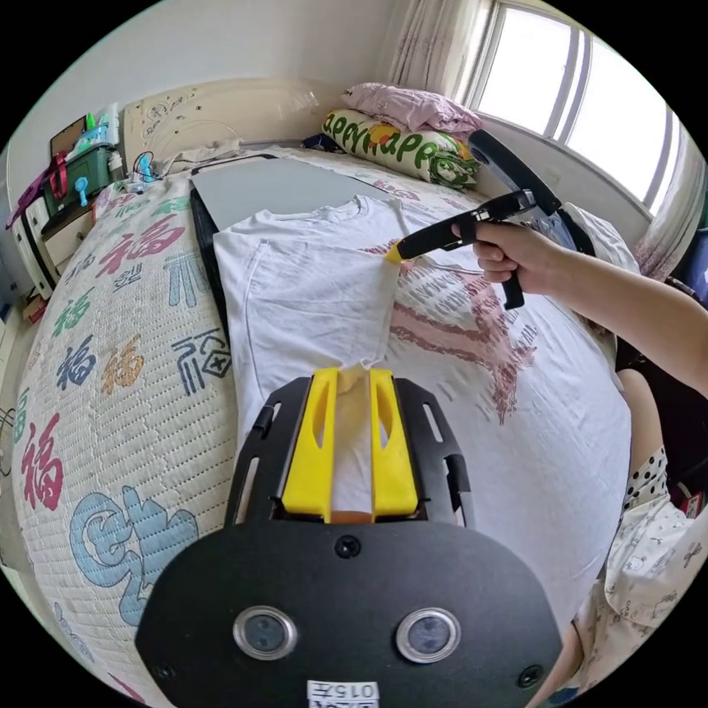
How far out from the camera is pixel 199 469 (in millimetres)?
205

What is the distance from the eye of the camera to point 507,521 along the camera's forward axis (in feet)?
0.66

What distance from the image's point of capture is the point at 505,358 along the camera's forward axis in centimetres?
34.4

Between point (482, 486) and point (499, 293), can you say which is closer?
point (482, 486)

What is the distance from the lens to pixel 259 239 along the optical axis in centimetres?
44.8

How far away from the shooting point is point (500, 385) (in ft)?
1.02

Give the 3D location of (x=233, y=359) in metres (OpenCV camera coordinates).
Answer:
(-0.155, 0.006, 0.275)

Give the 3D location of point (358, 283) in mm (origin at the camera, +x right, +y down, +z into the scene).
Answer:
(8, -123, 397)

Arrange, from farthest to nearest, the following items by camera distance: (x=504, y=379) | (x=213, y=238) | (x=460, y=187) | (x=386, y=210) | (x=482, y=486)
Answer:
(x=460, y=187) → (x=386, y=210) → (x=213, y=238) → (x=504, y=379) → (x=482, y=486)

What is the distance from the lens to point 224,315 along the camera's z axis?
32.3cm

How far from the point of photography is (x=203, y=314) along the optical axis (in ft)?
1.07

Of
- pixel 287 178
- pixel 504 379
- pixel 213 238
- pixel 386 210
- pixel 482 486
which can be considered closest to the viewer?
pixel 482 486

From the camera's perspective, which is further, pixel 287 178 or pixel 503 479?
pixel 287 178

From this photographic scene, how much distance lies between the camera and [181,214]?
0.59 meters

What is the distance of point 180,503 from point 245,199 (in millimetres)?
814

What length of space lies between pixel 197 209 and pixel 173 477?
80.4cm

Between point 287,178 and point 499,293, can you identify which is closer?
point 499,293

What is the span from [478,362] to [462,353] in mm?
29

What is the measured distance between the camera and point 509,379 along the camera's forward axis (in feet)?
1.05

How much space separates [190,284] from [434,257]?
0.52 m

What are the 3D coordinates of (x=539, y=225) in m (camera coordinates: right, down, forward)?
(0.817, -0.582, 0.737)

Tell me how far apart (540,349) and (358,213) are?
0.58 metres

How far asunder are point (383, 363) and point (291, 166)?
1.31 metres
